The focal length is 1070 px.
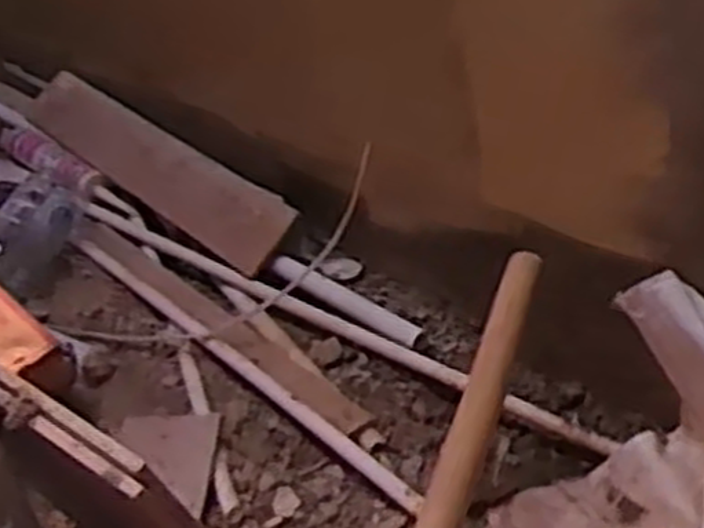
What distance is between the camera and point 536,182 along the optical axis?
102.1 centimetres

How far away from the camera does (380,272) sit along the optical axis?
4.016 ft

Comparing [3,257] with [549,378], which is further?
[3,257]

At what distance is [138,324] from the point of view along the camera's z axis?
4.104ft

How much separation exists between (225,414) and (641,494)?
0.41m

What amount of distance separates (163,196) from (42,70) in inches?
14.98

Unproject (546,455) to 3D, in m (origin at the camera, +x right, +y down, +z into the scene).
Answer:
(0.182, 0.180, 0.996)

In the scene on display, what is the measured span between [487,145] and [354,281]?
312mm

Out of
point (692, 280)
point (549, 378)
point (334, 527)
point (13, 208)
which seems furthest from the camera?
point (13, 208)

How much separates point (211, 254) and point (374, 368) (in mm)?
285

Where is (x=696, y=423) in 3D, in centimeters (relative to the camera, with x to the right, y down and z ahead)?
(30.4, 14.2, 92.4)

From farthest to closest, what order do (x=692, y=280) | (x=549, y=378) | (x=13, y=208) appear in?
(x=13, y=208) > (x=549, y=378) > (x=692, y=280)

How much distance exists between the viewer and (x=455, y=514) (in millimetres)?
771

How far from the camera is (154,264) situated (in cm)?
129.7

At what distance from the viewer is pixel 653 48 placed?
80.3cm

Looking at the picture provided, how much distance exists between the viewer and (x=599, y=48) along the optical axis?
3.244 feet

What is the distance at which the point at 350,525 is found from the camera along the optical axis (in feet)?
3.09

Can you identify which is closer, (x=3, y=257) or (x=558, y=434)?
(x=558, y=434)

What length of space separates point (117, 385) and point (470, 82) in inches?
19.44

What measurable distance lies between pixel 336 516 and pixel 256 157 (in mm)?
599

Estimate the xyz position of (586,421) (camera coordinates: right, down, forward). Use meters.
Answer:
(0.227, 0.152, 1.025)

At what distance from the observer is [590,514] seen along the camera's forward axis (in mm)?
890

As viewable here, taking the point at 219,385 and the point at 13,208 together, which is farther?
the point at 13,208
